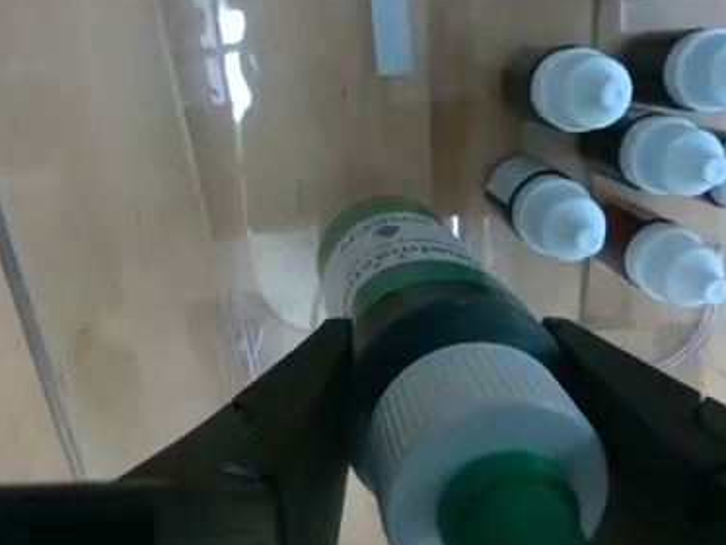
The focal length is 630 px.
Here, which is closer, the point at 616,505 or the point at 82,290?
the point at 616,505

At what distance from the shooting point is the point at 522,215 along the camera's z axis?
0.141m

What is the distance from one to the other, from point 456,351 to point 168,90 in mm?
111

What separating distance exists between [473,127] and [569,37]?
3.4 cm

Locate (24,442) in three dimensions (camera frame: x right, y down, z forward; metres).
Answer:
(-0.097, 0.049, 0.189)

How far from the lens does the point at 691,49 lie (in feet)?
0.428

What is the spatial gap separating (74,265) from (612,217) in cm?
14.3

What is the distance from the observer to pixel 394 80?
0.162 m

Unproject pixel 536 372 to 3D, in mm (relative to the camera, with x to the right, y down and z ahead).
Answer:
(23, 13, 83)

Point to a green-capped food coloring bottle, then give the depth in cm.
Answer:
[433, 337], 9.3 cm

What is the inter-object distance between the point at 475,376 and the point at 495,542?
20 mm

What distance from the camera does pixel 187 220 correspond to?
6.74 inches

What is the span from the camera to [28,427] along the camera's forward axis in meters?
0.188

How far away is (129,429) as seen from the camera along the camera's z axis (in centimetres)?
19.0

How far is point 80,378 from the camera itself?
0.184 m

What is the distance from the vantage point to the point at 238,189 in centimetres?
16.9

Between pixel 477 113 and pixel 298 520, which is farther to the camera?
pixel 477 113

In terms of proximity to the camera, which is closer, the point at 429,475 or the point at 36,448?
the point at 429,475
